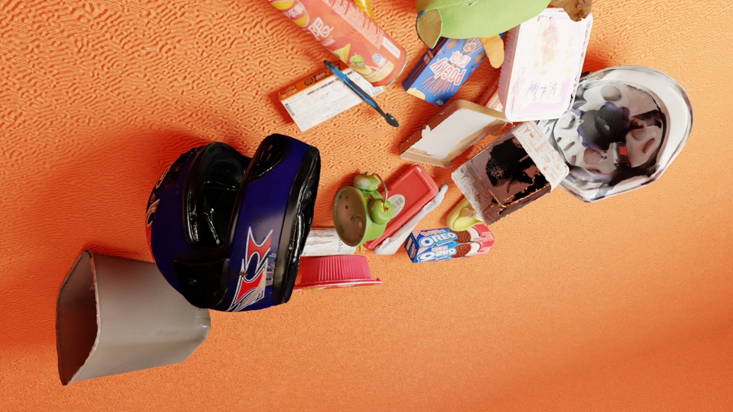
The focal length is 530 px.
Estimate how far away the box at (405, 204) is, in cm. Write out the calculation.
Opposite edges: (430, 176), (365, 247)
Real size ≈ 19.6 cm
Size in the image = sqrt((430 - 365)^2 + (247 - 176)^2) = 96 px
Depth = focal length * real size / size in the image = 530 * 19.6 / 96 = 108.2 cm
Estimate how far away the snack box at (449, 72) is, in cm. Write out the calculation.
Opposite edges: (477, 37), (423, 100)
Real size ≈ 13.0 cm
Size in the image = sqrt((477 - 423)^2 + (100 - 37)^2) = 83 px
Depth = focal length * real size / size in the image = 530 * 13.0 / 83 = 83.0 cm
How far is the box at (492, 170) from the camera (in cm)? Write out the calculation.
Opposite edges: (459, 99), (520, 208)
Real size ≈ 22.7 cm
Size in the image = sqrt((520 - 459)^2 + (208 - 99)^2) = 125 px
Depth = focal length * real size / size in the image = 530 * 22.7 / 125 = 96.2 cm
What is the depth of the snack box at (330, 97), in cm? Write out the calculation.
Opposite edges: (298, 128), (382, 87)
Real size ≈ 14.5 cm
Size in the image = sqrt((382 - 298)^2 + (128 - 87)^2) = 93 px
Depth = focal length * real size / size in the image = 530 * 14.5 / 93 = 82.6 cm
